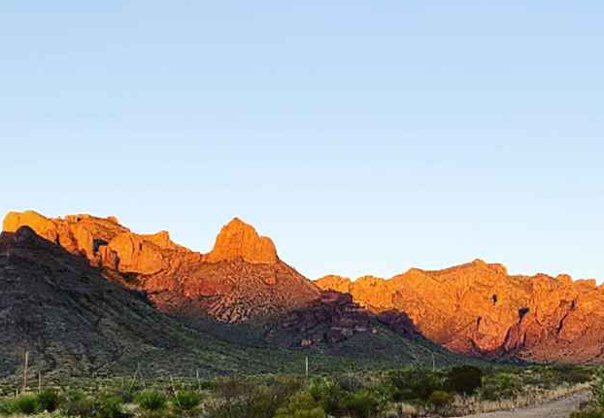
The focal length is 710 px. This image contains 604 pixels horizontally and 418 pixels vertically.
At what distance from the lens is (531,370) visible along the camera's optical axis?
216 feet

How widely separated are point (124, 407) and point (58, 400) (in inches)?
199

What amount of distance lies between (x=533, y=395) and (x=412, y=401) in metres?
8.66

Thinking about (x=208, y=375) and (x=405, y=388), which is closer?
(x=405, y=388)

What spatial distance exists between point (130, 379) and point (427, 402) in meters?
37.0

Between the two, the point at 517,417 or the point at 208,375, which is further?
the point at 208,375

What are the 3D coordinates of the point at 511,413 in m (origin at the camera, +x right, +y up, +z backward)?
(8.18, -8.00, -27.21)

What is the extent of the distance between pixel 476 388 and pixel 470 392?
136 cm

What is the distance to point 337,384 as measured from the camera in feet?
111

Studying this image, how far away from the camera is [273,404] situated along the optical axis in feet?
70.8

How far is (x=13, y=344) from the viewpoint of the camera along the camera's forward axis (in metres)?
75.8

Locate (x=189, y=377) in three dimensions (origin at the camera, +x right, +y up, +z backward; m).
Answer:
(-10.57, -15.98, -67.68)

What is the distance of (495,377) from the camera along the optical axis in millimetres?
46922

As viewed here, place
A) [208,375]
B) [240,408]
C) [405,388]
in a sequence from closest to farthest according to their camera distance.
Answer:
1. [240,408]
2. [405,388]
3. [208,375]

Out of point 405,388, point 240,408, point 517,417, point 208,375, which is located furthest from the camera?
point 208,375

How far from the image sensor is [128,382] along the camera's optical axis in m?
54.7

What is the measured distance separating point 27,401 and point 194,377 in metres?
38.2

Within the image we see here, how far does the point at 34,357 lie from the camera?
74980mm

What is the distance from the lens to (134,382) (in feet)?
171

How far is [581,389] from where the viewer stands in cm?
4134

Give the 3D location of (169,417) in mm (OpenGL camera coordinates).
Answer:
(-4689, -7407, -25395)

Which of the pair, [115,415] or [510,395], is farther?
[510,395]

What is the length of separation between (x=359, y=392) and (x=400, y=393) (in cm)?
335
